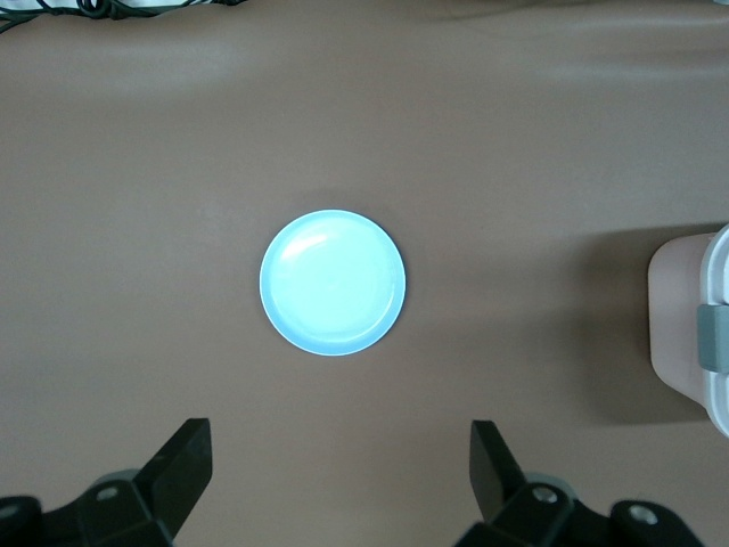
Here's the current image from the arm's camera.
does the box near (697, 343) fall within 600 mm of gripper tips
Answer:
yes
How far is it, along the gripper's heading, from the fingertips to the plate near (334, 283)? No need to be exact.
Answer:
Looks like 41 cm.
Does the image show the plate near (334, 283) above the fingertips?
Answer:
Yes.
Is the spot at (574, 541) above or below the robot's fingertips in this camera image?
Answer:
In the camera image, the spot at (574, 541) is below the robot's fingertips.
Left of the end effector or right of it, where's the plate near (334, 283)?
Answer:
Easy: left.
